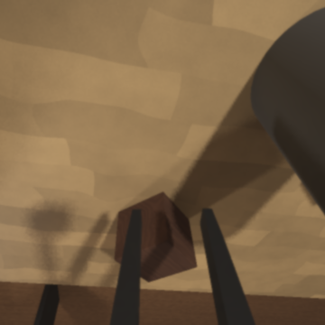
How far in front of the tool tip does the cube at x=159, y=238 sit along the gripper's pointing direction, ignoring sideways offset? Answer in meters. 0.017 meters or so.
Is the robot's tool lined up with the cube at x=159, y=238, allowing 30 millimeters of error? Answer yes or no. No
